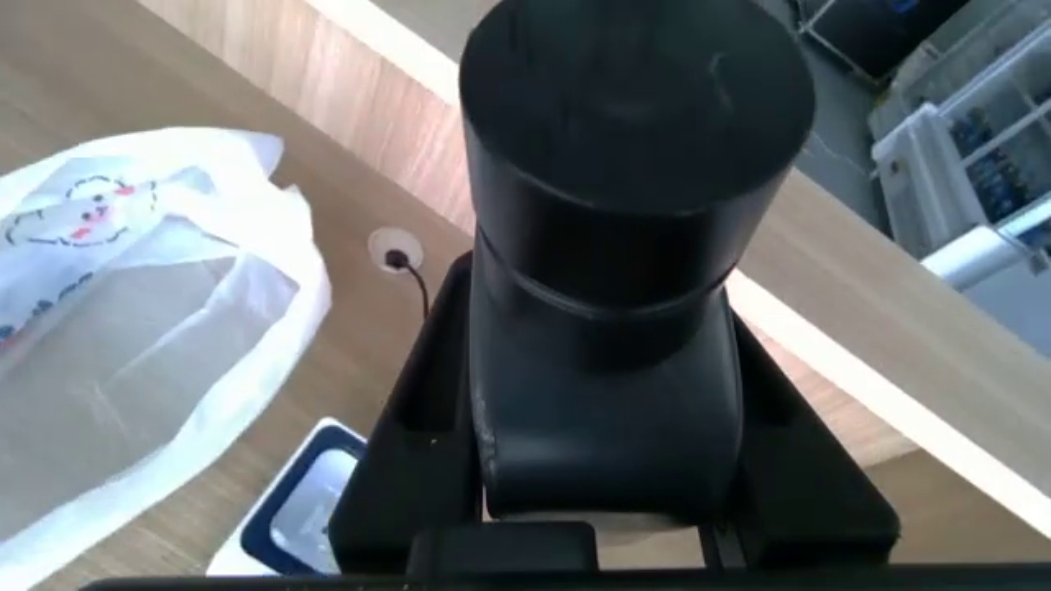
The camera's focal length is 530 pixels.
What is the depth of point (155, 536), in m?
0.316
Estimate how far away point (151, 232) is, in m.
0.391
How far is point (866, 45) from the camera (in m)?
3.656
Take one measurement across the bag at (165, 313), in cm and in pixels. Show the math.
Real span ≈ 21.2 cm
Edge pixels: (165, 130), (165, 496)
Span in the image = 496 − 130 = 366 px
